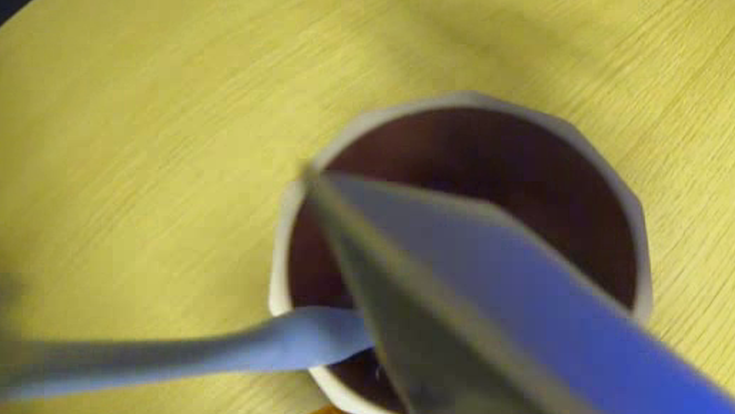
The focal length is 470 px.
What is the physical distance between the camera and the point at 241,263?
0.201 metres

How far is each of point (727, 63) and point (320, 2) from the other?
0.252 metres

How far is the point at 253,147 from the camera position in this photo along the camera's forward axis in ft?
0.729

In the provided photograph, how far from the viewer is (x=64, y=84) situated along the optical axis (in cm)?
26.2

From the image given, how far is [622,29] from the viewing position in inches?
8.74

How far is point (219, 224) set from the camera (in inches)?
8.25

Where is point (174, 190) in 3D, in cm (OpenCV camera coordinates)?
(-9.7, -0.9, 22.0)

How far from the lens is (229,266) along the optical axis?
20.1 centimetres

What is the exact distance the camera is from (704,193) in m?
0.181

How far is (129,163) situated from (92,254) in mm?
59

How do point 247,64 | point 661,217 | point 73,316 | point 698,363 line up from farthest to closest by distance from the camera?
point 247,64 → point 73,316 → point 661,217 → point 698,363

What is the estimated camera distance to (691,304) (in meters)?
0.164

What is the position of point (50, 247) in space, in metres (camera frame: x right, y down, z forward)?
(-0.184, 0.026, 0.220)

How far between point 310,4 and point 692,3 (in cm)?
25.1

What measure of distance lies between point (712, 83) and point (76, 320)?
37.8cm

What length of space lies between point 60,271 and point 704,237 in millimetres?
329

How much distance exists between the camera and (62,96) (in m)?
0.258

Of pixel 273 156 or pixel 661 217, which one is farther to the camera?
pixel 273 156

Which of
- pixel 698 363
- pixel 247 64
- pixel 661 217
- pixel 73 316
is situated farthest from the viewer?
pixel 247 64

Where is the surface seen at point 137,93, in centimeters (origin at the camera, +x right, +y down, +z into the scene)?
(-14.0, -7.5, 24.7)

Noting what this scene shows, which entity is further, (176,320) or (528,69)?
(528,69)

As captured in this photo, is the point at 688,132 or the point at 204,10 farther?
the point at 204,10

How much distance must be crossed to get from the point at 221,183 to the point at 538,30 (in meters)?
0.190
